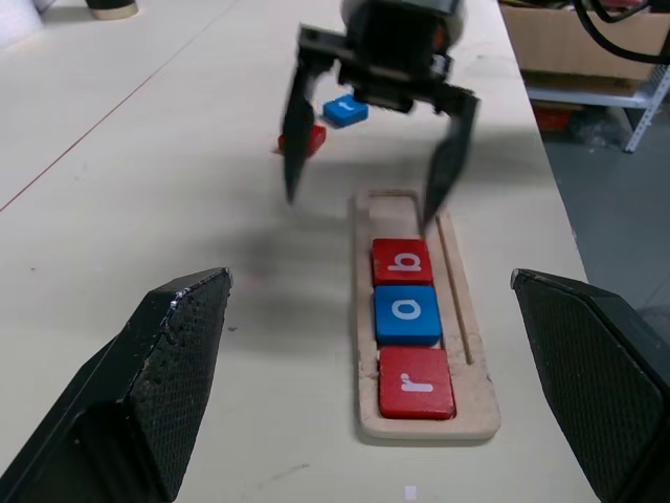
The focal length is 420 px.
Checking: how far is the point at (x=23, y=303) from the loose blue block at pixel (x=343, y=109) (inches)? The loose blue block at pixel (x=343, y=109) lies at a distance from the point at (x=23, y=303) of about 10.7 in.
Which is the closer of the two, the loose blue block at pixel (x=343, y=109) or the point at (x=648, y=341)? Of the loose blue block at pixel (x=343, y=109) and the point at (x=648, y=341), nearest the camera position is the point at (x=648, y=341).
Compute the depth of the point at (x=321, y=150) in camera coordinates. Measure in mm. From the lens, the point at (x=321, y=150) is about 329 mm away.
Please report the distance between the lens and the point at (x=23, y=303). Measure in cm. The point at (x=23, y=303) appears at a camera distance of 22.6 cm.
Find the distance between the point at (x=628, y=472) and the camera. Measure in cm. Seen from the camera, the point at (x=628, y=472) lies at a depth of 6.4 cm.
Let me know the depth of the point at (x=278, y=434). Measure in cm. The camera is separated from the point at (x=278, y=434) by 17.3 cm.
